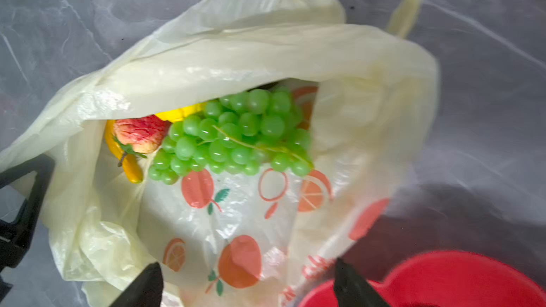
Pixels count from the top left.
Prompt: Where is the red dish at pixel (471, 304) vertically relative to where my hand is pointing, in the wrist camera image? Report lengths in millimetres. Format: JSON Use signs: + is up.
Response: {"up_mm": -85}

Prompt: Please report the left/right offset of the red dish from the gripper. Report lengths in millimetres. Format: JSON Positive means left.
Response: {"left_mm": -164}

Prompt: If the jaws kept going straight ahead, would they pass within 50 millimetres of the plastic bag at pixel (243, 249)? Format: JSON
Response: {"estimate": false}

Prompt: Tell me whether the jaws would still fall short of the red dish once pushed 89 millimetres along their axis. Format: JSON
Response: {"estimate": false}

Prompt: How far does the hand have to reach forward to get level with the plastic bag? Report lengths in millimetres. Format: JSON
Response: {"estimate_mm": 104}

